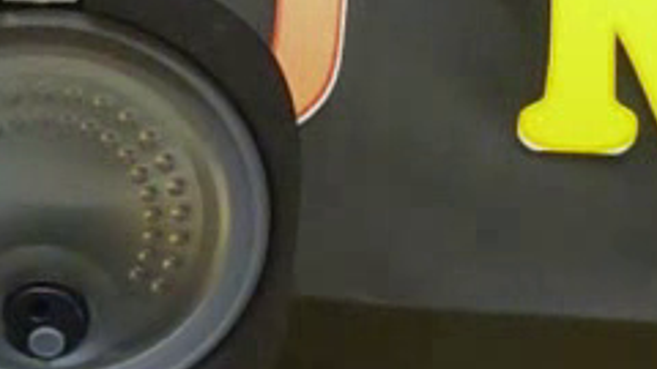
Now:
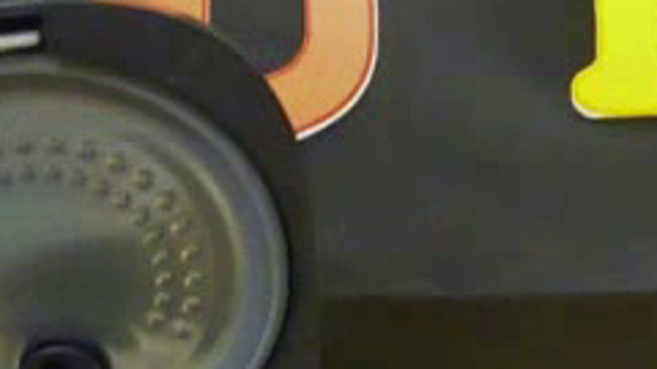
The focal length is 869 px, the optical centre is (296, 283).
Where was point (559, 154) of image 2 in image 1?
[500, 180]
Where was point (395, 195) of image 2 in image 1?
[342, 202]
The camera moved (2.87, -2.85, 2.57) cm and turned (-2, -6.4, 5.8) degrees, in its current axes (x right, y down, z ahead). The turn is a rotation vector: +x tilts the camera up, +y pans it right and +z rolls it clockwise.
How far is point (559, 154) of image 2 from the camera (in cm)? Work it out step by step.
Same point in image 1: (500, 180)
Lens distortion: too large to triangulate
Depth ≈ 67.5 cm
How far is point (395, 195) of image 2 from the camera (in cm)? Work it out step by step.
Same point in image 1: (342, 202)
Lens distortion: too large to triangulate
Depth ≈ 72.4 cm
